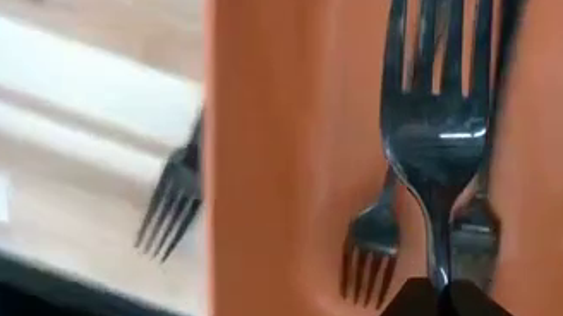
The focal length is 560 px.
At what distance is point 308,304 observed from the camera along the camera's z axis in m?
0.27

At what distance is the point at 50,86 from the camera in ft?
0.93

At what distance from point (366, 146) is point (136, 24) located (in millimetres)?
109

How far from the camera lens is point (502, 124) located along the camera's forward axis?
0.21 m

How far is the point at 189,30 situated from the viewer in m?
0.24

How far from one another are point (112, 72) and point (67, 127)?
4.2 cm

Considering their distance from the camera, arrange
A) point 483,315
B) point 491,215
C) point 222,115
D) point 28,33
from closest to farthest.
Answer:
point 483,315 → point 222,115 → point 491,215 → point 28,33

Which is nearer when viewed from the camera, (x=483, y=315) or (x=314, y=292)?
(x=483, y=315)

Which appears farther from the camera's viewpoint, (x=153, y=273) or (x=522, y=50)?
(x=153, y=273)

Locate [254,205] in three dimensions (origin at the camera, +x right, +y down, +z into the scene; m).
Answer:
(-0.009, 0.018, 0.215)

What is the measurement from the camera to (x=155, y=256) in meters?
0.31

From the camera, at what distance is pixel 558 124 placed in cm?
20.2

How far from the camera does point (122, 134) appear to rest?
280 mm

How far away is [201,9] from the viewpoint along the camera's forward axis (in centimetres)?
23.9

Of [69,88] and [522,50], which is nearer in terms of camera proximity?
[522,50]

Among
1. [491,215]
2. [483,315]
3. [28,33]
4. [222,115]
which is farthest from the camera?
[28,33]

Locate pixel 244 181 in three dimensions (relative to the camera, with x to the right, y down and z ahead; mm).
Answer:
(-12, 9, 201)

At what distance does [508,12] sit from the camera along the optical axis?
194 mm

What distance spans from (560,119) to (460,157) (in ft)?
0.38

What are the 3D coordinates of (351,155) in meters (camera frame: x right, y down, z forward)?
(0.031, -0.001, 0.241)

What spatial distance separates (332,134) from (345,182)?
2.3 centimetres

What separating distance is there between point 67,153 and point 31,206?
1.81 inches

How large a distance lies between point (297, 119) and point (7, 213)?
0.611 ft
